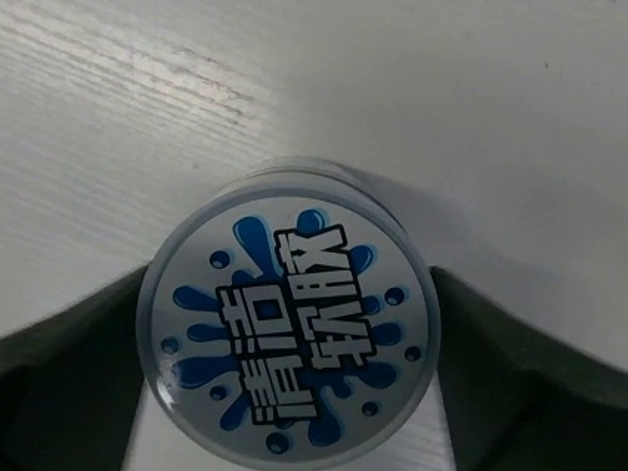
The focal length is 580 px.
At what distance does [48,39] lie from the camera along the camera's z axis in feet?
0.57

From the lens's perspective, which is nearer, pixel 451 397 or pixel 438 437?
pixel 451 397

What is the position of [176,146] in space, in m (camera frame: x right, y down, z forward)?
(-0.043, -0.028, 0.181)

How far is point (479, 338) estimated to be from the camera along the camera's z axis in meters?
0.10

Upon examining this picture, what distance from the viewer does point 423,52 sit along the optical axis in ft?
0.58

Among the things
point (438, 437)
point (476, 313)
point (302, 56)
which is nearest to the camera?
point (476, 313)

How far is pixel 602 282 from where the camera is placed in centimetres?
19.2

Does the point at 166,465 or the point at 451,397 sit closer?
the point at 451,397

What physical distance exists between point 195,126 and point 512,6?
0.10 metres

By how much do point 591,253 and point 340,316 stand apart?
0.11m

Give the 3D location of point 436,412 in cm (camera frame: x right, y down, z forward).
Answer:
(4.2, 6.0, 20.0)

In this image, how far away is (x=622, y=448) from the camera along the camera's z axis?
0.06m

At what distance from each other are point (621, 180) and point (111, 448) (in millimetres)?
166

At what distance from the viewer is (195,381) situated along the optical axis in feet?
0.40

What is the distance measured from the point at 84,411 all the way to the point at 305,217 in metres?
0.05

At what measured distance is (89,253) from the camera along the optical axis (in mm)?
188

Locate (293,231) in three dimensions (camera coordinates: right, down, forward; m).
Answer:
(-0.004, -0.001, 0.115)

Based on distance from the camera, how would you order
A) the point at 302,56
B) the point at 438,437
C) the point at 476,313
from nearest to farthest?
the point at 476,313 → the point at 302,56 → the point at 438,437

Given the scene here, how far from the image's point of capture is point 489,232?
7.40 inches

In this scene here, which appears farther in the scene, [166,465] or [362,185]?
[166,465]

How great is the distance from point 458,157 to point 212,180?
7.9 cm

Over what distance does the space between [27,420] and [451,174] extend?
0.14m

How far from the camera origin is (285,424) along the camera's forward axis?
4.89 inches
